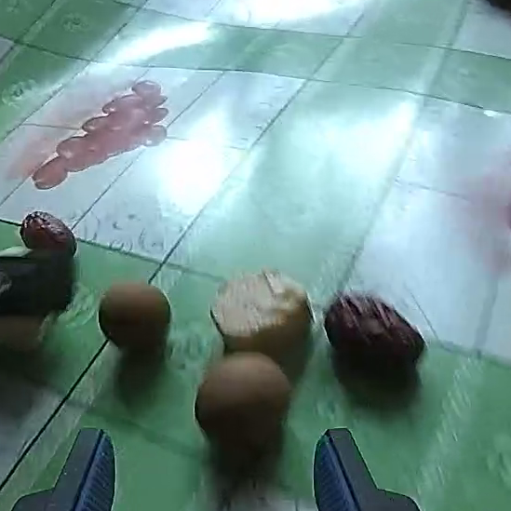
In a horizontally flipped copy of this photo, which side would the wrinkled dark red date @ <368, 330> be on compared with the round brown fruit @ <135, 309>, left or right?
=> Left.
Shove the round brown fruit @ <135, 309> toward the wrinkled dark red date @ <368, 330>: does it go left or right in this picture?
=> Right.
